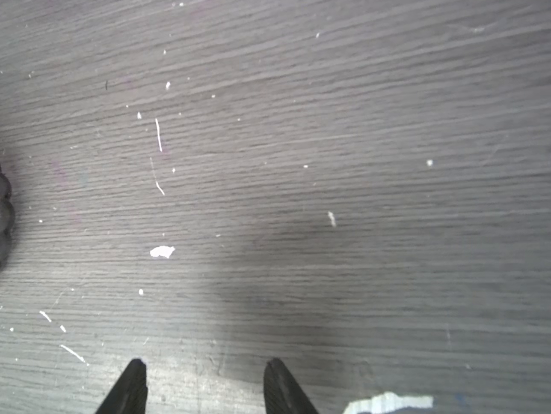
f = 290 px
Let me check the distance from the spot at (451, 277) to the spot at (168, 357).
A) 125 mm
B) 33 mm
C) 64 mm
-> A)
For this image, determine the depth of the spot at (160, 86).
A) 218 mm
B) 142 mm
-> B)
Where along the depth axis is the spot at (421, 113), counting from the camera?
A) 135 mm
B) 1304 mm
C) 287 mm
D) 612 mm
-> A)
For this image, determine the depth of the spot at (168, 357).
A) 131 mm
B) 39 mm
C) 21 mm
D) 72 mm
-> A)
How much distance separates the camera from the spot at (334, 214)?
A) 248 mm
B) 133 mm
-> B)
Report the point-to-point distance between the spot at (334, 214) and the spot at (421, 113).
A) 33 mm
B) 51 mm
-> B)
Find out if the spot at (166, 252) is farther than 50 mm from the camera
A) Yes
B) No
-> A)
